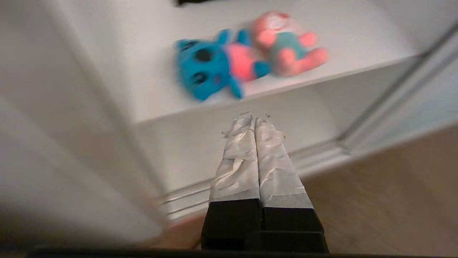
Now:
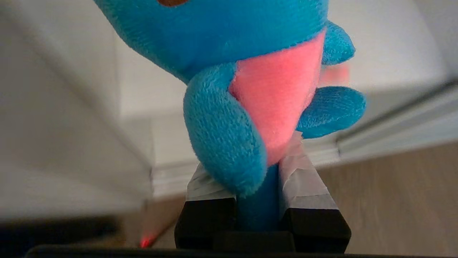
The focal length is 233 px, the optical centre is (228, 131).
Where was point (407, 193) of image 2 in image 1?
[426, 182]
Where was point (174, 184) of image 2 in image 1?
[188, 207]
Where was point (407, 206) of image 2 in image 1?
[431, 195]
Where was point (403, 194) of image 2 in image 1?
[423, 183]
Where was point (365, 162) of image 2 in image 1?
[374, 158]
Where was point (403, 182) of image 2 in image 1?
[419, 172]
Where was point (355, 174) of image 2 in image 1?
[367, 172]
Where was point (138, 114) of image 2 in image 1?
[144, 122]
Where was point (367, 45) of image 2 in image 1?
[338, 39]
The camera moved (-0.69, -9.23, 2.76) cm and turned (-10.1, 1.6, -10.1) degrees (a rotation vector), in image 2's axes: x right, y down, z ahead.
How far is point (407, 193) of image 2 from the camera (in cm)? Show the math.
Match in image 1: (426, 182)
Lens distortion: small
Corrected for the turn = (426, 182) rotated by (10.1, -1.6, 10.1) degrees = (401, 171)
Shift in y = 171 - 193 = -22 px
Pixels from centre = 171 - 131 = 40 px
Depth = (focal length * move down - pixels from centre * move ahead) / shift = (233 * (-9.23) - 40 * 2.76) / (-22) = (-2150.59 - 110.4) / (-22) = -2260.99 / (-22) = 102.8 cm
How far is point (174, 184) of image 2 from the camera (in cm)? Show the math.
Match in image 1: (188, 207)
Lens distortion: small
Corrected for the turn = (188, 207) rotated by (10.1, -1.6, 10.1) degrees = (174, 156)
Shift in y = 156 - 184 = -28 px
Pixels from centre = 156 - 131 = 25 px
Depth = (focal length * move down - pixels from centre * move ahead) / shift = (233 * (-9.23) - 25 * 2.76) / (-28) = (-2150.59 - 69) / (-28) = -2219.59 / (-28) = 79.3 cm
